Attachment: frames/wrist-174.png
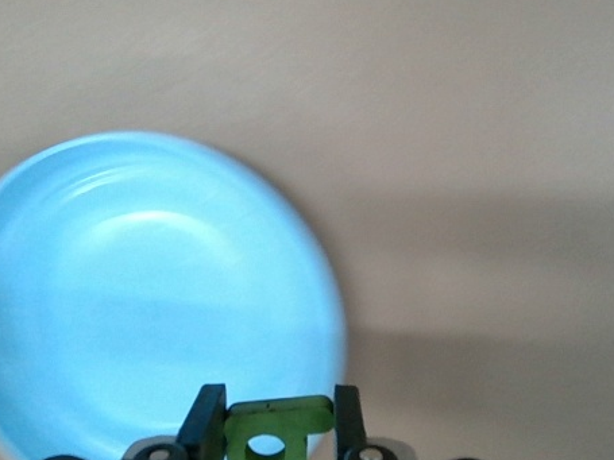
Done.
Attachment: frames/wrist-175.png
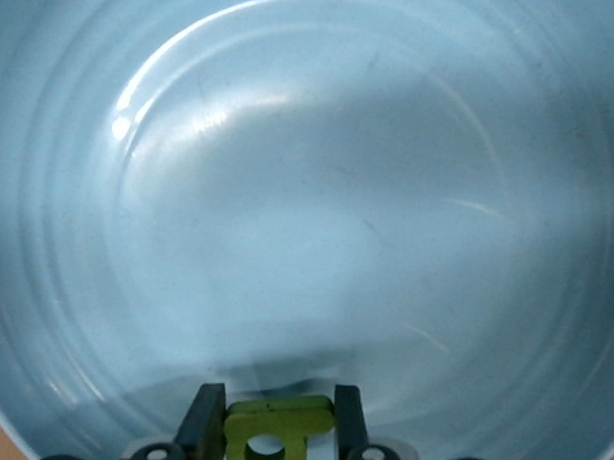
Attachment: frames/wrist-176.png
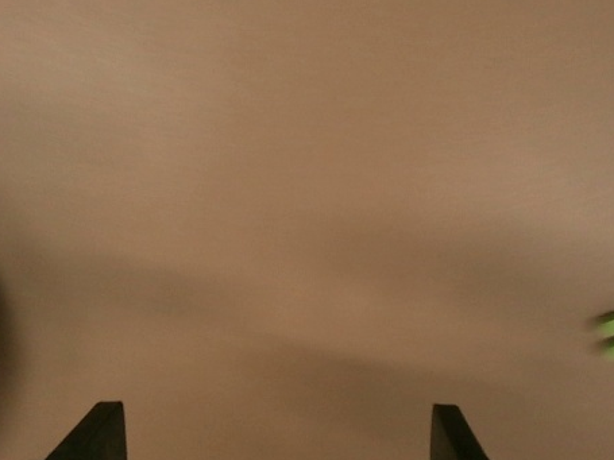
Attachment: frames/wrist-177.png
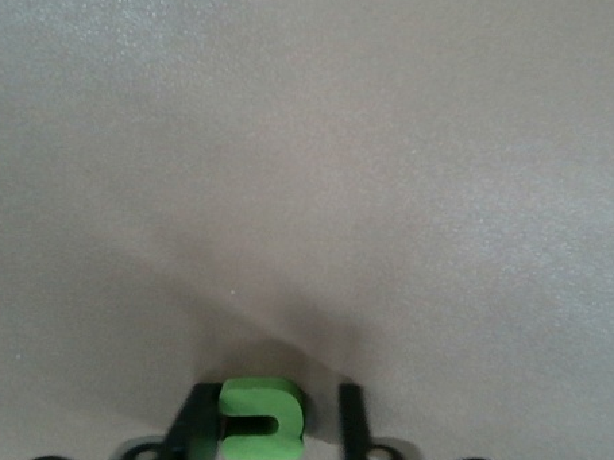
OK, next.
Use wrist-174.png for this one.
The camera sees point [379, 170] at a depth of 25.1 centimetres.
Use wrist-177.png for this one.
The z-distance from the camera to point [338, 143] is 14.3 centimetres.
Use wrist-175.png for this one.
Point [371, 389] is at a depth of 16.2 centimetres.
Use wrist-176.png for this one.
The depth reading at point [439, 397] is 28.7 centimetres.
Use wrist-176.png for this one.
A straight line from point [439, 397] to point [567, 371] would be 7.3 centimetres long.
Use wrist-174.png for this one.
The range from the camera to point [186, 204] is 26.0 centimetres.
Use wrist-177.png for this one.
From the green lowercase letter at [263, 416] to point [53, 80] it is 11.0 centimetres.
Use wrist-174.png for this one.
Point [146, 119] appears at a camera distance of 26.1 centimetres.
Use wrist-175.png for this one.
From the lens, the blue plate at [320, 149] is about 14.7 centimetres away.
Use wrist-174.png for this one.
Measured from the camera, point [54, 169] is 25.2 centimetres away.
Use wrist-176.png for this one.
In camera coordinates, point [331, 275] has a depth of 27.7 centimetres.
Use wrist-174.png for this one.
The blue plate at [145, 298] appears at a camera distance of 27.1 centimetres.
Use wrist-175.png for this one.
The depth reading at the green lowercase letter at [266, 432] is 15.0 centimetres.
